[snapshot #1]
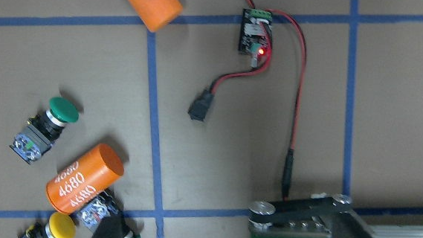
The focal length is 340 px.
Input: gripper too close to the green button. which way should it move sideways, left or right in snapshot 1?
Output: Right
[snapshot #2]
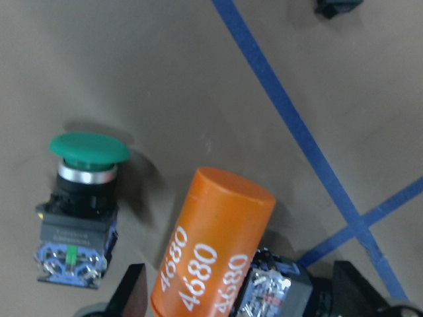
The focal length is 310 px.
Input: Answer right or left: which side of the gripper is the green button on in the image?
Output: Left
